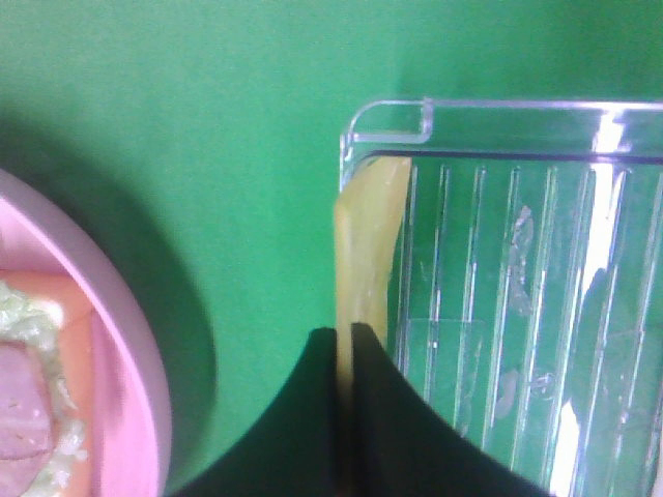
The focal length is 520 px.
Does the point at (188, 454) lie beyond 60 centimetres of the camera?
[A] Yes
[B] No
B
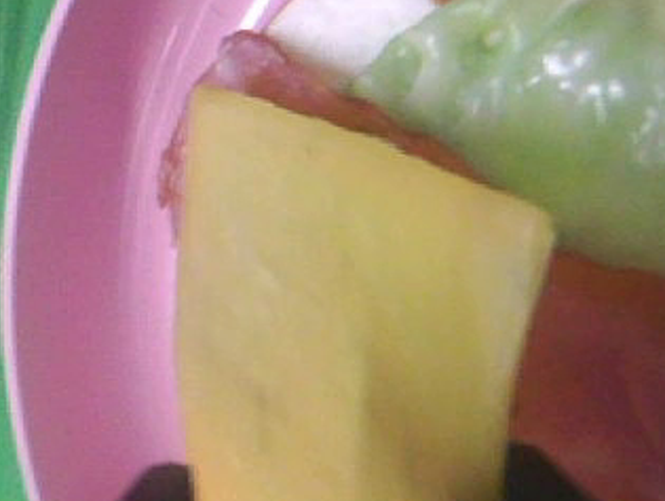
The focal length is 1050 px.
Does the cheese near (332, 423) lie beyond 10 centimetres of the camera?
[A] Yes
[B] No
A
